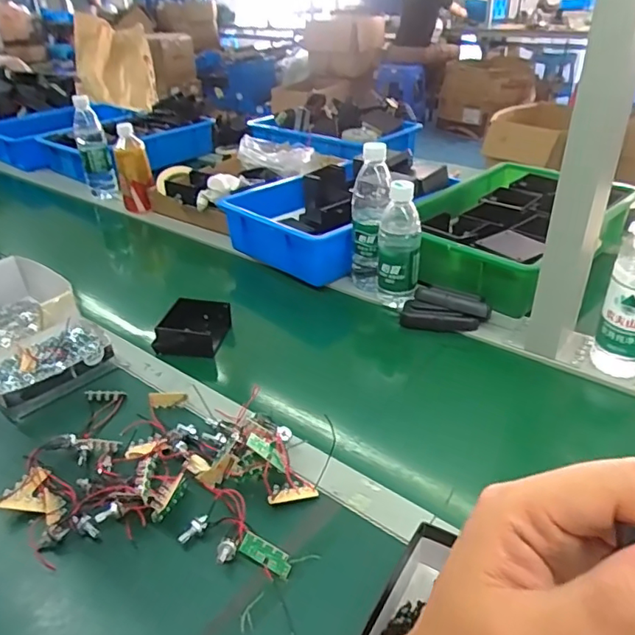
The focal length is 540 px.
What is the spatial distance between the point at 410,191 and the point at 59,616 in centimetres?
61.9

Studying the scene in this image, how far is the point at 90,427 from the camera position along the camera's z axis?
2.040 feet

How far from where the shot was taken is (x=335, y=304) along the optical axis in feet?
3.080

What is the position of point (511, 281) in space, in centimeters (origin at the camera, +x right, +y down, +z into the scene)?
(28.2, -5.3, 78.3)

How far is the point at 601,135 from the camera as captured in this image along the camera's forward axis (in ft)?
1.876

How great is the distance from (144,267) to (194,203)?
369mm

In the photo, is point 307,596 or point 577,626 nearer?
point 577,626

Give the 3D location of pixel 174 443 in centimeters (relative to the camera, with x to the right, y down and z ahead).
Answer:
(-15.3, 13.6, 57.8)

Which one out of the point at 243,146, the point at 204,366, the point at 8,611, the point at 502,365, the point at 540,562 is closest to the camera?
the point at 540,562

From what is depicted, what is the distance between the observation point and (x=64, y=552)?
49.1 centimetres

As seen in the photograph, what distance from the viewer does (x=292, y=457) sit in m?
0.554

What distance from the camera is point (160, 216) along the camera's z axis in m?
1.223

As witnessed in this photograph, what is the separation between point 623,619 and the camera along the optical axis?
0.134 metres

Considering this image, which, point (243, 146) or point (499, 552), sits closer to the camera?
point (499, 552)

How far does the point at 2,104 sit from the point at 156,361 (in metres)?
1.481

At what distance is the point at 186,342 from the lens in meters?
0.733

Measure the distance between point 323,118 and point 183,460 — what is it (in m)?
1.190

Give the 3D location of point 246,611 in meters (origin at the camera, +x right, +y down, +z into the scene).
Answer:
(-0.058, 0.239, 0.438)

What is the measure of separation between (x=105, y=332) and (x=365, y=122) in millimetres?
952

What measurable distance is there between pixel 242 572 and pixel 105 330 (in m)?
0.398

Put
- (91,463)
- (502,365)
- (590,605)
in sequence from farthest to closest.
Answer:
(502,365)
(91,463)
(590,605)

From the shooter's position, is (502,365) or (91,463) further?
(502,365)

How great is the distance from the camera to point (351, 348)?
975 millimetres
